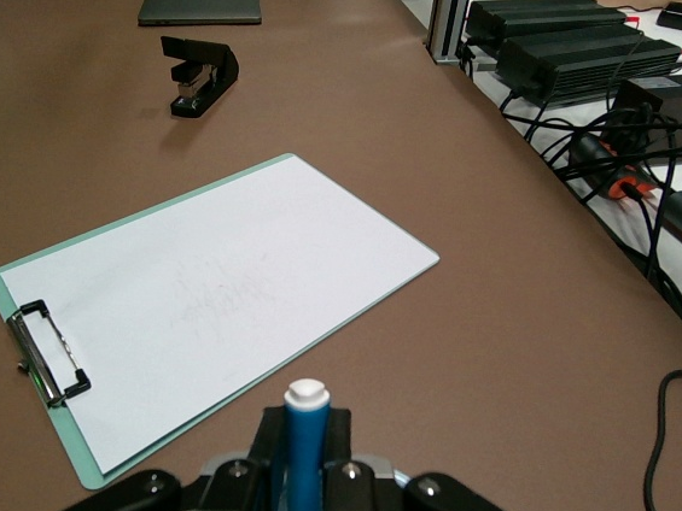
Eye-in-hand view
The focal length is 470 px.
Between the blue marker seen at (x=308, y=462) and the surface at (x=292, y=177), what's closest to the camera? blue marker seen at (x=308, y=462)
For this image, is the surface at (x=553, y=329) less than 30cm away from the camera? Write 1 for yes and 0 for no. 0
Checking: how far is the surface at (x=409, y=35) from my camera right now in centimeters? Round it. 84
farther from camera: the surface at (x=250, y=418) or the surface at (x=516, y=27)? surface at (x=516, y=27)
Where along the depth axis is the surface at (x=196, y=34), counting from the camera in centimeters? Round it. 79
Please estimate how far the blue marker seen at (x=308, y=462) lies from the surface at (x=292, y=177). Report lengths in centimeters. Round it. 38
How far is the surface at (x=548, y=507) from where the picture was taken in centimeters? Round it. 26
